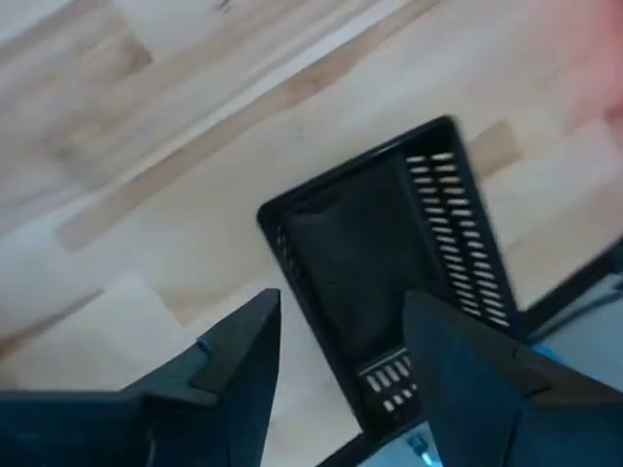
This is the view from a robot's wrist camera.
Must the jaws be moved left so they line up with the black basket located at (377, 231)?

No.

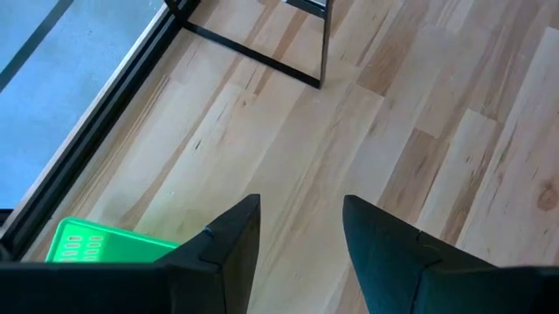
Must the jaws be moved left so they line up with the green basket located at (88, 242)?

Yes.

